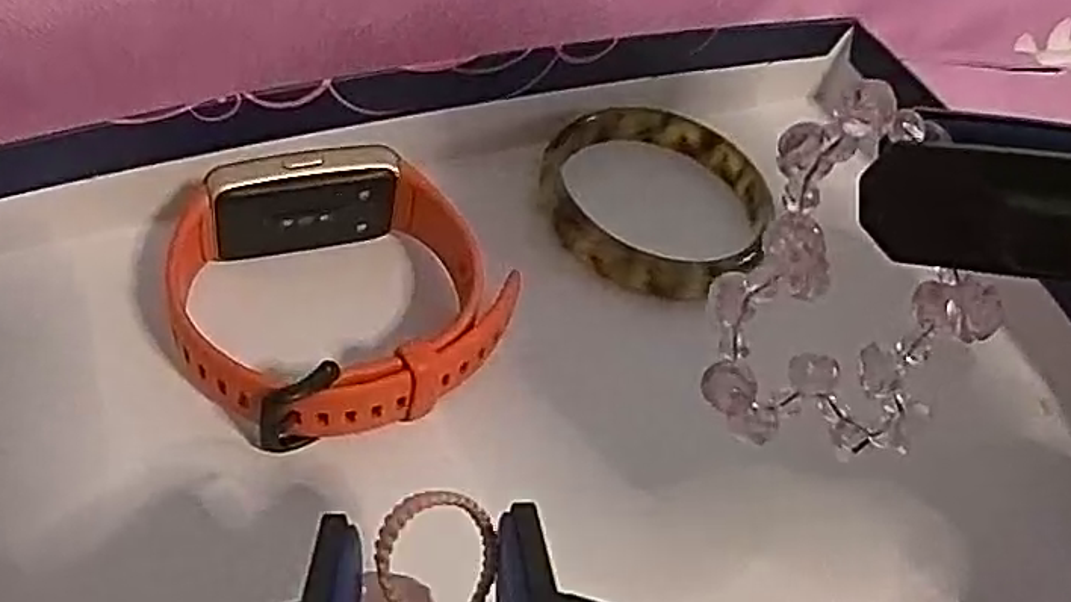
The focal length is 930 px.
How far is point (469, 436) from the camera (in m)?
0.192
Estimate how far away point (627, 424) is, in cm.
19.7
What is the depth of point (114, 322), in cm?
20.2
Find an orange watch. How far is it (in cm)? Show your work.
Position in the image: (291, 203)
Opposite edges: (210, 171), (430, 409)
Apparent span = √((430 - 210)² + (409 - 171)²) = 324 px
True span ≈ 6.9 cm
Distance from the camera = focal length × true span / apparent span = 930 × 6.9 / 324 = 19.8 cm
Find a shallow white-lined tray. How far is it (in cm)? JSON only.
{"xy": [31, 530], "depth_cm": 16.8}
